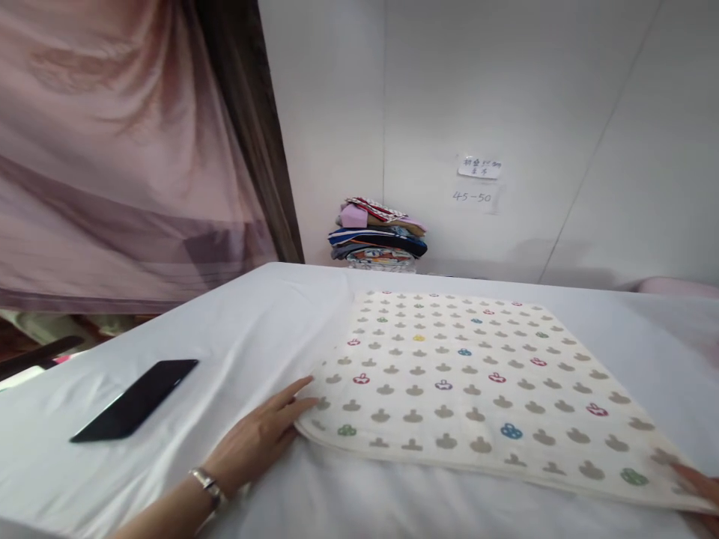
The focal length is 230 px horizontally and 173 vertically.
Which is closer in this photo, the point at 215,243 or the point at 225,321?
the point at 225,321

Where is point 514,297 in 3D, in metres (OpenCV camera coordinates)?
(0.481, 0.115, 0.649)

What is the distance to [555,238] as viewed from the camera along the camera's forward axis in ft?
3.773

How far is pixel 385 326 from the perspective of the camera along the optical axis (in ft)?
1.844

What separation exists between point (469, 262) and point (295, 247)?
1333mm

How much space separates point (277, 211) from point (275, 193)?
15.1 cm

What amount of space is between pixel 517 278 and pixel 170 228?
191.9 centimetres

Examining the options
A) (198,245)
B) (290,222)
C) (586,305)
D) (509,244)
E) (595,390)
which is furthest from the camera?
(290,222)

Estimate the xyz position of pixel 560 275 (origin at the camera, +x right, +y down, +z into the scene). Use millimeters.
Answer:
(1252, 52, 1254)

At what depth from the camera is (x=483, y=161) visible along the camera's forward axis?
1.051m

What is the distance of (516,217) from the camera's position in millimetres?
1148

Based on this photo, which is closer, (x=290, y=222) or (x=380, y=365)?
(x=380, y=365)

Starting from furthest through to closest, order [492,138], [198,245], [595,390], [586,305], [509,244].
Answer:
1. [198,245]
2. [509,244]
3. [492,138]
4. [586,305]
5. [595,390]

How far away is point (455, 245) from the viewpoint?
1303mm

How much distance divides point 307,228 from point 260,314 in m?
0.924

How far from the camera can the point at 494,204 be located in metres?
1.134

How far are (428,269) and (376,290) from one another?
799 millimetres

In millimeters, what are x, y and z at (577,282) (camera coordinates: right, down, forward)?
(1378, 113, 1250)

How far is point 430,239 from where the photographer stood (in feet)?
4.352

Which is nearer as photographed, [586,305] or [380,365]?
[380,365]

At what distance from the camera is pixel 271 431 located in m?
0.315

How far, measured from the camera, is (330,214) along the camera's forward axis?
4.390 feet

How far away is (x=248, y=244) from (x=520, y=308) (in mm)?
1692
